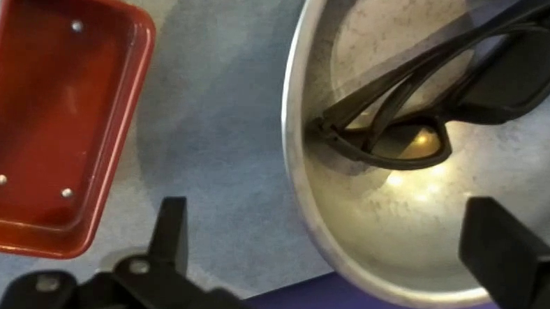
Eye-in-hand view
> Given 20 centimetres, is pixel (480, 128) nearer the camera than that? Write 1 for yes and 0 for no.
0
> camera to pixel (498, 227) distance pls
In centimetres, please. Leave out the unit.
14.5
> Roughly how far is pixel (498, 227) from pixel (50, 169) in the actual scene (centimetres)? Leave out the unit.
15.9
